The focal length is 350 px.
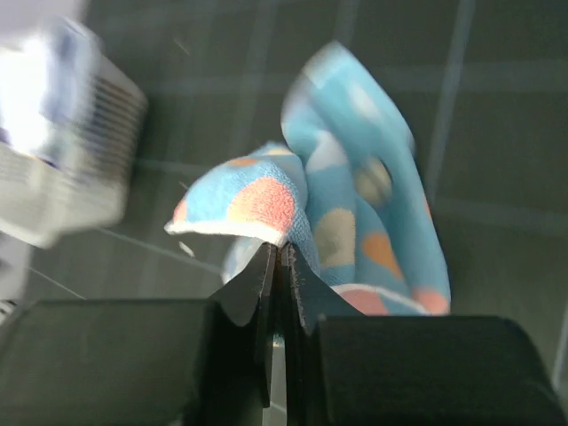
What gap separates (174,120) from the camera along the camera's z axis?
0.450 m

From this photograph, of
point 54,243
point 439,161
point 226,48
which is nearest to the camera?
point 439,161

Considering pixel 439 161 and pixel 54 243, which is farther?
pixel 54 243

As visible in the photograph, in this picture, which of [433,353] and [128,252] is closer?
[433,353]

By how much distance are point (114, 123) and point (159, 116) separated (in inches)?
2.23

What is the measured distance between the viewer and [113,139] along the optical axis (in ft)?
1.488

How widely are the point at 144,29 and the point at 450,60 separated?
1.422 ft

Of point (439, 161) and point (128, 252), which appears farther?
point (128, 252)

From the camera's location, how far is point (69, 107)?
1.235 feet

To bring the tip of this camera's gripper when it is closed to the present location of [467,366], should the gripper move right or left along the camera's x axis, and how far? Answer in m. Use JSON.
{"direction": "right", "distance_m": 0.019}

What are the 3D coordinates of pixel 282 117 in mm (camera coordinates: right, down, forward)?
(-3, -99, 363)

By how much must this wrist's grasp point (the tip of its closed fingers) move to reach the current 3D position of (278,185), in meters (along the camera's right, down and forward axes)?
(0.000, -0.030, 0.002)

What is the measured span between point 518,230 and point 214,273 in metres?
0.290

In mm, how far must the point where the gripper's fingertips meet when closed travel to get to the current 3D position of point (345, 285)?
45

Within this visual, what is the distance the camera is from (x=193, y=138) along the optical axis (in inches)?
16.85

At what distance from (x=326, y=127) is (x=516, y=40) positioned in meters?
0.158

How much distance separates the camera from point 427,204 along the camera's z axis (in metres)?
0.279

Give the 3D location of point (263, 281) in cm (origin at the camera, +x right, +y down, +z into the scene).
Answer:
(-0.6, 2.0, 10.0)

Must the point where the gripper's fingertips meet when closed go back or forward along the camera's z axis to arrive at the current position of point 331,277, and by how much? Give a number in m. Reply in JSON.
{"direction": "forward", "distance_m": 0.024}

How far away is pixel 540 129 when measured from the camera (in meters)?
0.248

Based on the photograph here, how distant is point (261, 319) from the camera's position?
8.8cm

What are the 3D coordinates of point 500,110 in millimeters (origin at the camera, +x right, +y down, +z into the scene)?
(164, -78, 262)

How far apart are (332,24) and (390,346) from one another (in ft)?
1.225

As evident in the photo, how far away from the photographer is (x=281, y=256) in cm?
12.8

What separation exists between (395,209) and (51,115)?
369 millimetres

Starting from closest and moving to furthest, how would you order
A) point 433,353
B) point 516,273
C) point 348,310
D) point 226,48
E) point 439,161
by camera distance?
point 433,353 < point 348,310 < point 516,273 < point 439,161 < point 226,48

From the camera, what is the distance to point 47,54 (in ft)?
1.210
